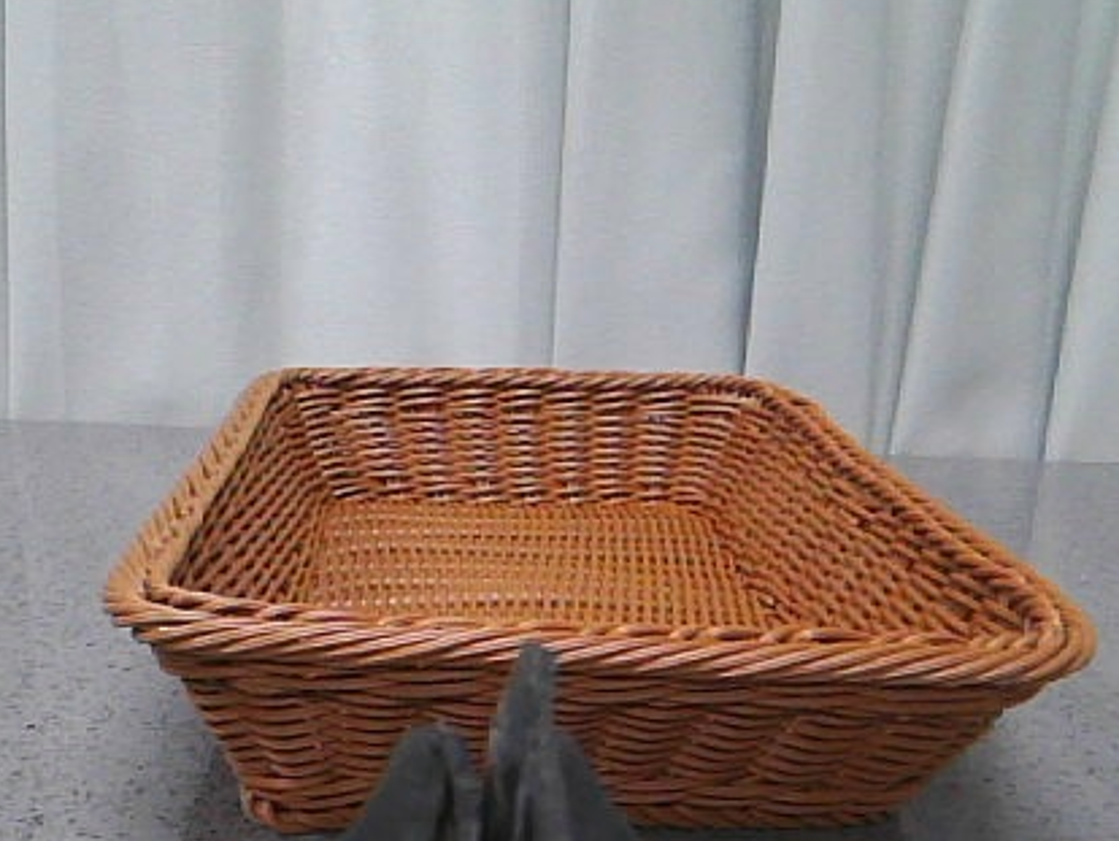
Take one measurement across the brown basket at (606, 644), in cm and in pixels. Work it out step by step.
Actual size ≈ 24.2 cm
Opposite edges: (106, 600), (1071, 600)
Size in the image = 1071 - 106 = 965 px
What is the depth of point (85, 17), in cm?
71.9
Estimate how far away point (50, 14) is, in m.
0.718
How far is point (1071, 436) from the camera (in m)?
0.814
